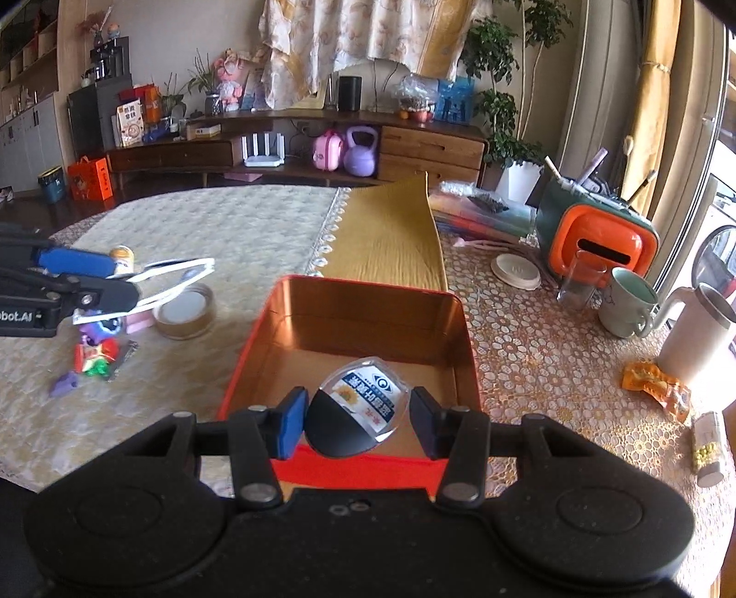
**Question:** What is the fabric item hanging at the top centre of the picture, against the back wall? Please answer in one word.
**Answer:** Curtain

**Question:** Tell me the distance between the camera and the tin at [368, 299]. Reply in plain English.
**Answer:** In this image, the depth of the tin at [368, 299] is roughly 34.5 cm.

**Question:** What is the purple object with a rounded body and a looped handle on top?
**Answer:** It is a kettlebell.

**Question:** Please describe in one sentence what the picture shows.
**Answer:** A black robotic gripper holds a small, clear-topped container with a printed label over an open copper-coloured box on a cluttered table in a room.

